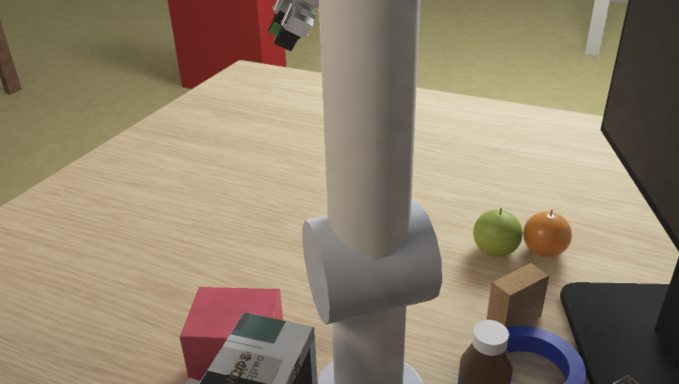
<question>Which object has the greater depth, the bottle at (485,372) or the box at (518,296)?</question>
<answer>the box</answer>
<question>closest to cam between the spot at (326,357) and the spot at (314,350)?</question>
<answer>the spot at (314,350)</answer>
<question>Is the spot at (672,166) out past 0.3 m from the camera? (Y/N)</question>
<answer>Y</answer>
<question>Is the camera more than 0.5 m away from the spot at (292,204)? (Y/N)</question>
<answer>Y</answer>
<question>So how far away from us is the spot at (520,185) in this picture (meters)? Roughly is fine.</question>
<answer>1.00 m</answer>
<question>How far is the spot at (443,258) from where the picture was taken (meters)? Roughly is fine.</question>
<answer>0.85 m</answer>
